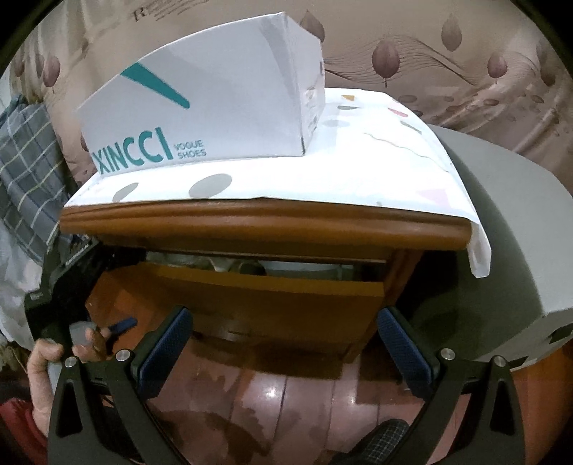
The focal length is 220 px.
<question>the depth at the nightstand at (265, 229)?
Options: 3.5 cm | 13.9 cm | 7.0 cm | 27.5 cm</question>
<answer>13.9 cm</answer>
<question>how far away is the spotted white cloth at (376, 167) from the camera in this shot
Options: 9.9 cm | 22.2 cm | 33.3 cm | 14.9 cm</question>
<answer>14.9 cm</answer>
<question>In this picture, how far from the camera is the white shoebox at (211, 104)?
Options: 14.4 cm | 27.9 cm</question>
<answer>14.4 cm</answer>
